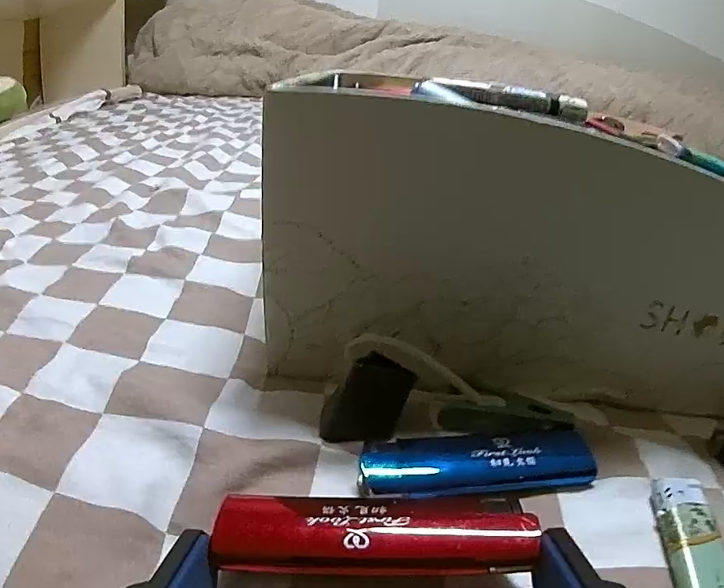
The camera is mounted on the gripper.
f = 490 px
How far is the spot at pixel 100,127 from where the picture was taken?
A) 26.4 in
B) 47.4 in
A
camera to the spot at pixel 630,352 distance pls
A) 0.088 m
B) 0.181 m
B
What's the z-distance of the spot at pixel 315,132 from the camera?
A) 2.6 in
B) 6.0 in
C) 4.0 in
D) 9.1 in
B
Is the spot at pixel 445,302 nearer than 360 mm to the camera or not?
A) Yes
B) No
A
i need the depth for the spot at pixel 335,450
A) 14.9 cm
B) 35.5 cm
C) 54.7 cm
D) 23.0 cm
A
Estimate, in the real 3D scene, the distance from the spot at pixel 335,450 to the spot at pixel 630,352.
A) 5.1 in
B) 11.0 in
A
